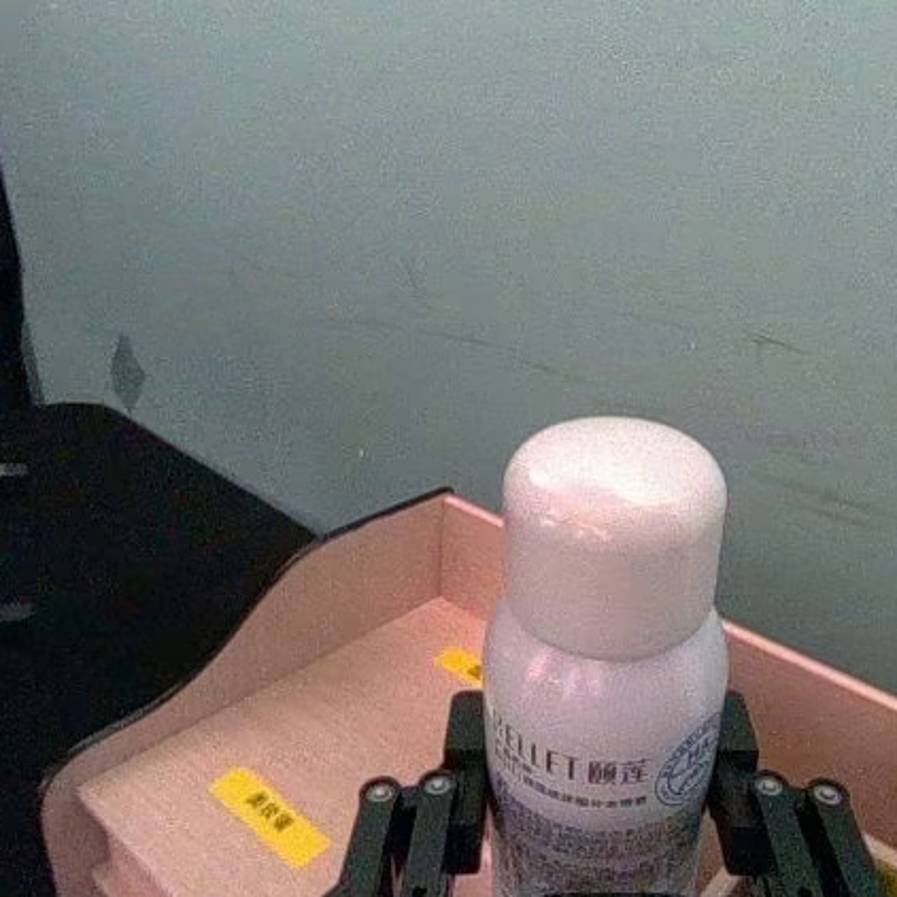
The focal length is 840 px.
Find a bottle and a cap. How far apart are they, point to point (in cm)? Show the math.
Bottle: at (602, 651), depth ≈ 12.0 cm
Cap: at (613, 500), depth ≈ 11.2 cm
Gap in the image plane ≈ 2.2 cm
Depth gap = 12.0 - 11.2 = 0.8 cm
Distance = sqrt(gap in the image plane^2 + depth gap^2) = sqrt(2.2^2 + 0.8^2) = 2.3 cm
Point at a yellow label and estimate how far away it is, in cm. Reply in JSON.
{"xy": [288, 832], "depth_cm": 27.1}
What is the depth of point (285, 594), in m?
0.327
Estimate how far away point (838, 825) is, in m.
0.130
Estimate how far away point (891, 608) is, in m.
0.353
